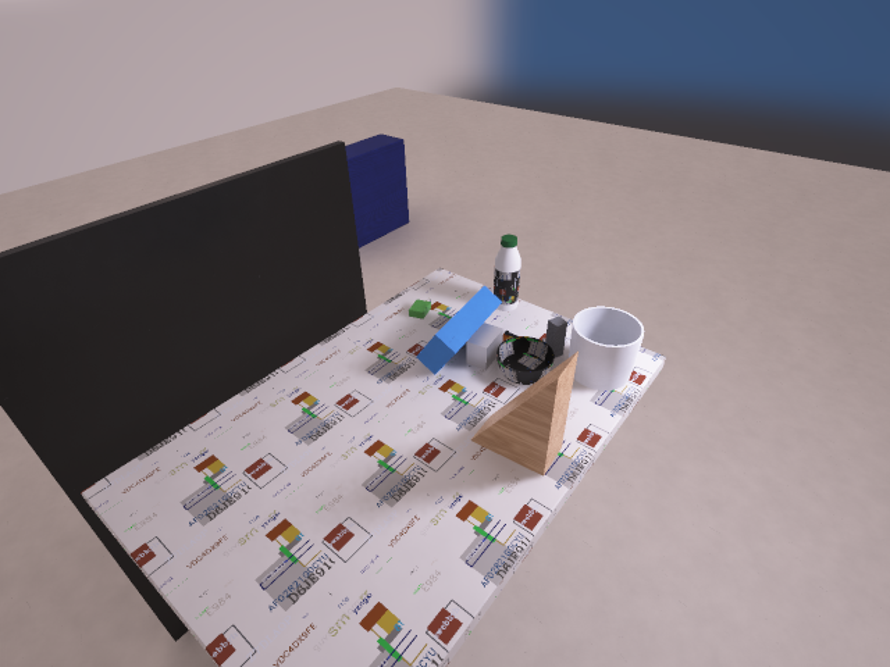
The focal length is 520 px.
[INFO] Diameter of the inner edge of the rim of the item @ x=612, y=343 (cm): 10.2
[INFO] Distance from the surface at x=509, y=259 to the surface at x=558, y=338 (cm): 18.1
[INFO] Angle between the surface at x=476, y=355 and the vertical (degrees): 0
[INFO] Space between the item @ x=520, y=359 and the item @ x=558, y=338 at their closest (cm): 0.9
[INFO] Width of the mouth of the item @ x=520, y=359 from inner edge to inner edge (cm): 9.2
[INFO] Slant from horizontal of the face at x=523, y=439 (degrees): 90
